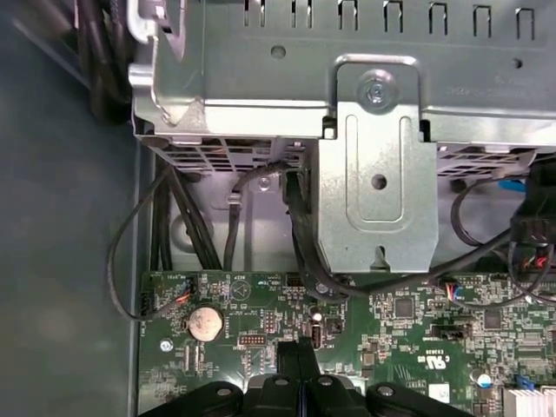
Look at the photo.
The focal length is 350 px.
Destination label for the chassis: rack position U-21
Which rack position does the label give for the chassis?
The label gives rack position U-21.
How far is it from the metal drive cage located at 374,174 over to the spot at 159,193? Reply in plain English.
That's roughly 5.8 in.
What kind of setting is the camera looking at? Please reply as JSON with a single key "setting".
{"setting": "the inside of a computer or server chassis"}
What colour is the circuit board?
The circuit board is green.
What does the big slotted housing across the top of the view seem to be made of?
Bare sheet metal
